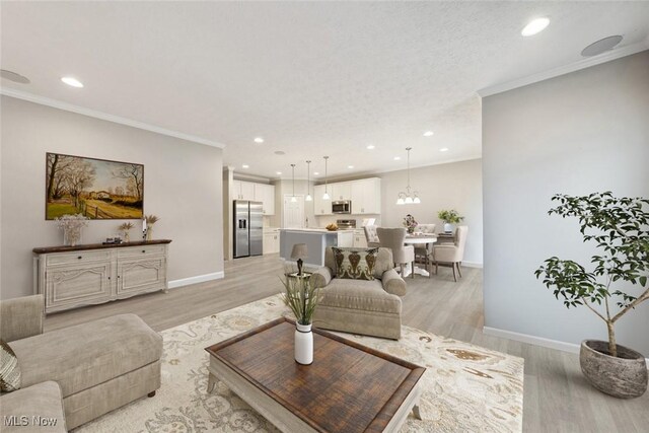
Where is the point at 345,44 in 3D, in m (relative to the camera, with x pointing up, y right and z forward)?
(1.49, 0.18, 2.09)

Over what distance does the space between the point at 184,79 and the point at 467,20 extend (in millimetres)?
2746

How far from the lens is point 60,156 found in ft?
10.7

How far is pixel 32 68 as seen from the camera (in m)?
2.46

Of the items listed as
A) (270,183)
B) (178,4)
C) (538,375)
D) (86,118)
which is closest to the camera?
(178,4)

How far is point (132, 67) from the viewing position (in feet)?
7.97

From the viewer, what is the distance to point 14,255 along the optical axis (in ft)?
9.70

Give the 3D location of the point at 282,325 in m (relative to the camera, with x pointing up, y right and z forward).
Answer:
(-0.92, -0.36, 2.05)

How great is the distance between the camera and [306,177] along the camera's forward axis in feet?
29.3

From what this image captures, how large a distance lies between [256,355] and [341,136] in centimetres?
386

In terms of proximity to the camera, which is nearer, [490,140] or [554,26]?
[554,26]

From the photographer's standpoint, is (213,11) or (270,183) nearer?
(213,11)

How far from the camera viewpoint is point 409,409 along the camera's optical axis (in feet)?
4.43

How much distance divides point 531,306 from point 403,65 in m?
2.81

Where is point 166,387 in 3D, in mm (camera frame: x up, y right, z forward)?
(-1288, -1185, 1816)

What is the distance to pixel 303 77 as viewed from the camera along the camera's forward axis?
2.60 meters

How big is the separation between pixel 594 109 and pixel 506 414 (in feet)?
9.11

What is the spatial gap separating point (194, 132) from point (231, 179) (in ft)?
10.2

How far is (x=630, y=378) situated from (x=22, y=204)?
6197 mm

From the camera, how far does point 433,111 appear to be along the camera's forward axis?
3.45 metres

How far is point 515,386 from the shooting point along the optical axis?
186 cm

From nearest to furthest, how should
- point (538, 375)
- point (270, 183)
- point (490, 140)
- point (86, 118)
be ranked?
point (538, 375), point (490, 140), point (86, 118), point (270, 183)

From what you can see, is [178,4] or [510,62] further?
[510,62]
